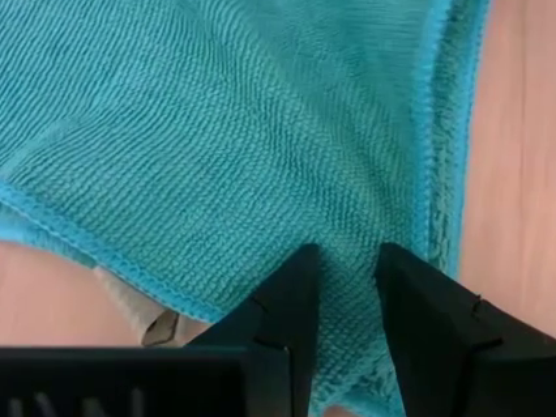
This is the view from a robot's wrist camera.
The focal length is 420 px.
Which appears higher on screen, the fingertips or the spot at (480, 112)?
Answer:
the spot at (480, 112)
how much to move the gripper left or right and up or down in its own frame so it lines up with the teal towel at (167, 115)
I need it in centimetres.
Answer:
left by 4.9 cm, up by 3.6 cm
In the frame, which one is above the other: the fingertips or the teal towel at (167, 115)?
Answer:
the teal towel at (167, 115)
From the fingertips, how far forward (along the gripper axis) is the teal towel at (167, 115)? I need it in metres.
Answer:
roughly 0.021 m
